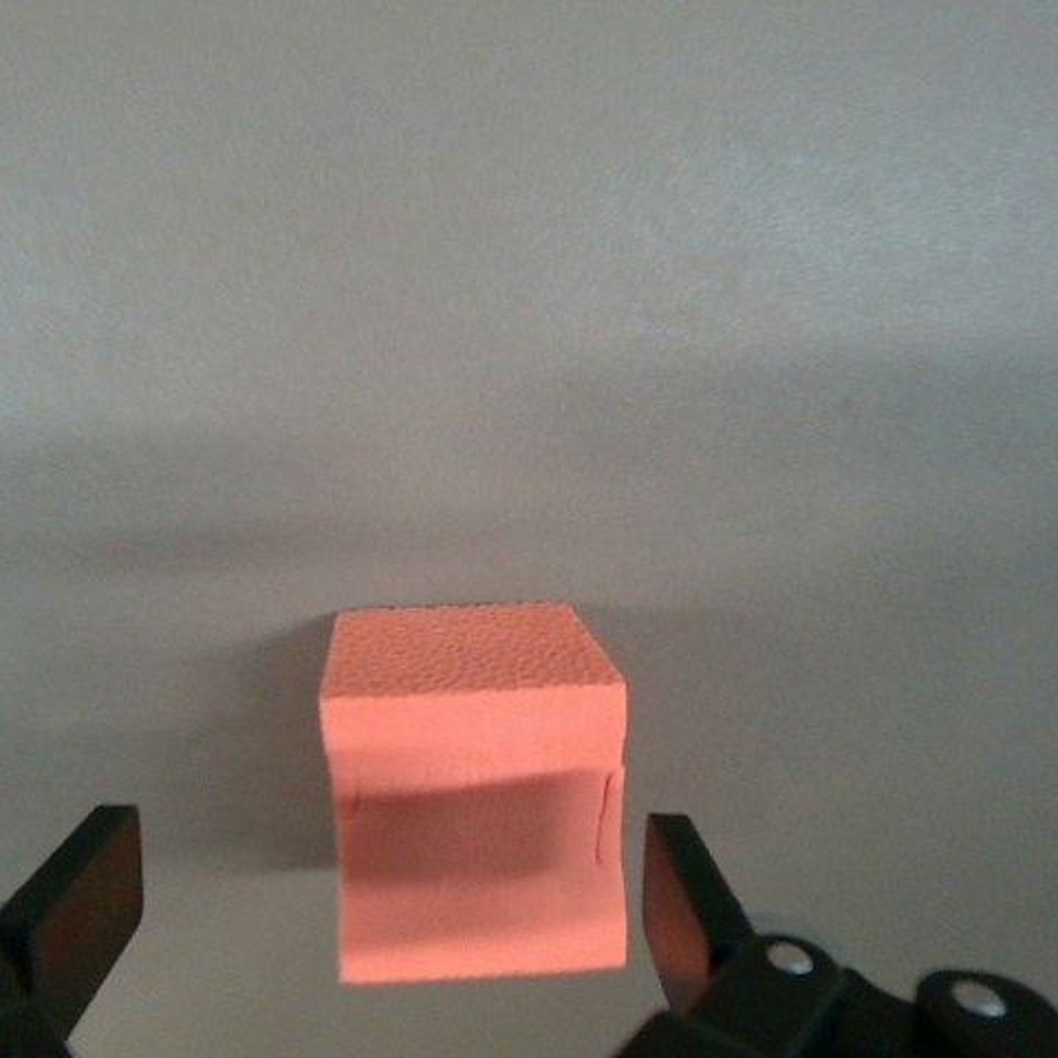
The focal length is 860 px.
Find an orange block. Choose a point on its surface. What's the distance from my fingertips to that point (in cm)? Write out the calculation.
Where the fingertips would meet: at (394, 861), depth: about 16.4 cm
Orange block: at (477, 821), depth: about 16.3 cm
Forward = object depth - fingertip depth = 16.3 - 16.4 = -0.1 cm
Right of the fingertips: about 1.6 cm
Down from the fingertips: about -0.8 cm
Total distance = sqrt(forward^2 + right^2 + down^2) = sqrt((-0.1)^2 + 1.6^2 + (-0.8)^2) = 1.8 cm
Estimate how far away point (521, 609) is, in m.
0.212
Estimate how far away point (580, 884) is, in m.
0.167
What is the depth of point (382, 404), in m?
0.206
